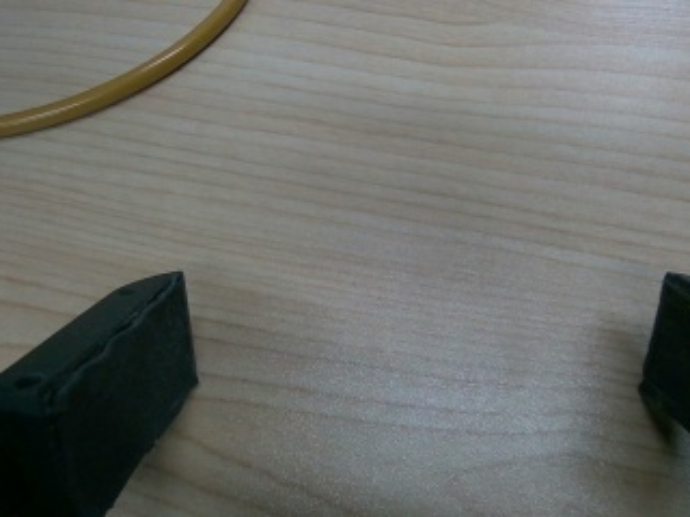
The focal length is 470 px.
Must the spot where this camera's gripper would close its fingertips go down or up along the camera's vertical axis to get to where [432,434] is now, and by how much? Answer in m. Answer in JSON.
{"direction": "down", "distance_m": 0.030}

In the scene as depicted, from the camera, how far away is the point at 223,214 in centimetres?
11.7

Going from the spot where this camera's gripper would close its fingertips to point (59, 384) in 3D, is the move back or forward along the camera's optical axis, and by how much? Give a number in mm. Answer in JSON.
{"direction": "back", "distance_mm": 56}

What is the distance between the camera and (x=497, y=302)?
4.11 inches

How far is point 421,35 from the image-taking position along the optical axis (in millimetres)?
135

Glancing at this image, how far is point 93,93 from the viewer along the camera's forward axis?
5.20 inches

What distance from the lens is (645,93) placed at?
122mm

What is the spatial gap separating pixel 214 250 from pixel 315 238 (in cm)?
2.4

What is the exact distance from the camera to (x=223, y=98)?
13.1 cm

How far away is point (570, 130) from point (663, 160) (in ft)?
0.08

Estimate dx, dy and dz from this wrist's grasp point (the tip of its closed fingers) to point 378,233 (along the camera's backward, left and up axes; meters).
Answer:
(-0.001, 0.008, 0.012)

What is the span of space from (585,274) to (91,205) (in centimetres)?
12.1

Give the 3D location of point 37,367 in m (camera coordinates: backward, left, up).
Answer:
(-0.057, 0.036, -0.013)

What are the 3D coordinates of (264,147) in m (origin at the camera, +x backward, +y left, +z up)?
(-0.123, 0.021, 0.029)

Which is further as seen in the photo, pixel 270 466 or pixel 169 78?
pixel 169 78

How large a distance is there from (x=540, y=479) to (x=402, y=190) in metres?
0.07

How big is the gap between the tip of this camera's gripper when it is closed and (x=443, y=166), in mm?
32

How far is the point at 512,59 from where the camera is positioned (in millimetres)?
129

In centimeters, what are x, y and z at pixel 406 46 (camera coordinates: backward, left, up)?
(-13.3, -1.8, 6.1)

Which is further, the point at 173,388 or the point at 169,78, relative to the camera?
the point at 169,78

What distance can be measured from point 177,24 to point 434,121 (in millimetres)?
84

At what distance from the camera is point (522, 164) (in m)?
0.12

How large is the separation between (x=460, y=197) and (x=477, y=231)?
10mm

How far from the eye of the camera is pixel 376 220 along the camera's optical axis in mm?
113
